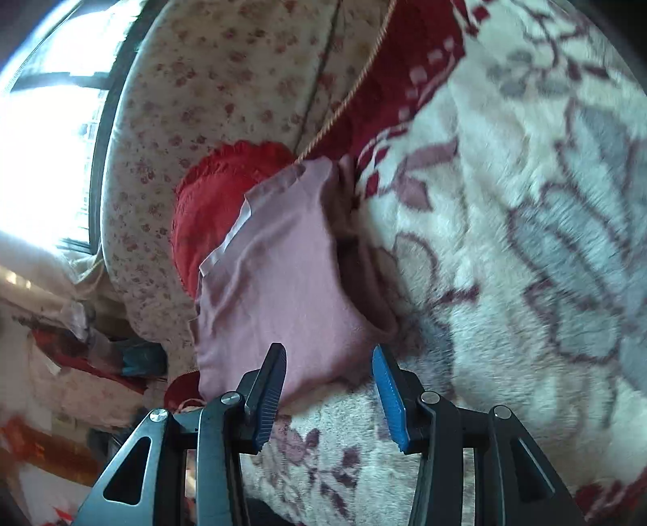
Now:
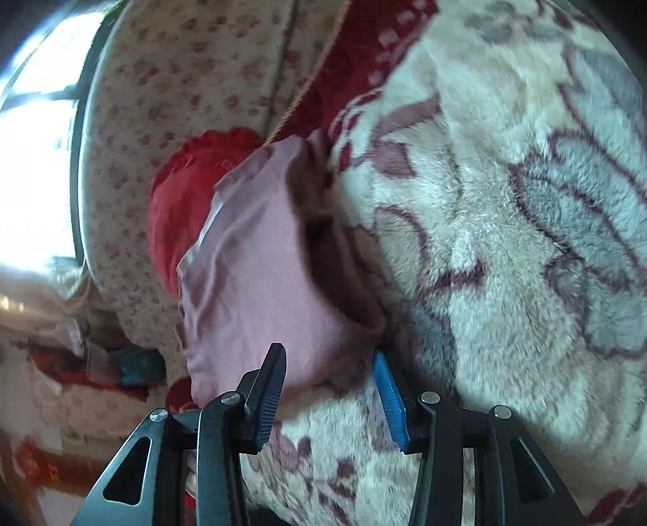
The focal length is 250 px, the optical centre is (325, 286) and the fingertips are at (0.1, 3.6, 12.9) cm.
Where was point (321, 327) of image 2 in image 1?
[345, 329]
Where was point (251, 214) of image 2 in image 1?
[280, 225]
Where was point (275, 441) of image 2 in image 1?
[282, 435]
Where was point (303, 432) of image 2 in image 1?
[313, 425]
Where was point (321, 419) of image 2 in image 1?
[332, 412]
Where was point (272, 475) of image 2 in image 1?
[273, 469]
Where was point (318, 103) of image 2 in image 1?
[349, 130]
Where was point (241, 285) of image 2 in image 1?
[264, 290]
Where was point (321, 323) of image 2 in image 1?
[345, 325]
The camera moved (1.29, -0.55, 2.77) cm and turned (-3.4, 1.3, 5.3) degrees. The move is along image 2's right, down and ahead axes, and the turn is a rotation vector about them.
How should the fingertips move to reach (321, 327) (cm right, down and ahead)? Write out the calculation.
In image 1: (345, 329)
Lens distortion: small
Corrected for the turn = (345, 329) rotated by (3.4, -1.3, -5.3) degrees = (342, 312)
Disparity in x = 342 - 321 = 21 px
Pixels from centre = 342 - 325 = 17 px
Depth = (focal length × move right - pixels from centre × move ahead) / disparity = (250 × 1.29 - 17 × 2.77) / 21 = (322.5 - 47.09) / 21 = 275.41 / 21 = 13.1 cm
Right of the camera = (x - centre x) × depth / focal length = (321 - 325) × 13.1 / 250 = -0.2 cm
Down from the camera = (y - centre y) × depth / focal length = (327 - 286) × 13.1 / 250 = 2.1 cm
From the fingertips = (right, down, depth) - fingertips = (-0.2, 2.1, 13.1) - (0.1, 3.6, 12.9) = (-0.3, -1.5, 0.2) cm
Between the fingers? maybe
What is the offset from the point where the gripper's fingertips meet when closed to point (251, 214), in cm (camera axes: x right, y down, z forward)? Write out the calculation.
In image 1: (280, 225)
Lens distortion: too large to triangulate
Estimated depth ≈ 24.5 cm
Right of the camera ≈ -7.7 cm
Down from the camera ≈ -7.5 cm
From the fingertips = (right, down, depth) - fingertips = (-7.7, -7.5, 24.5) - (0.1, 3.6, 12.9) = (-7.8, -11.1, 11.6) cm
Between the fingers? no
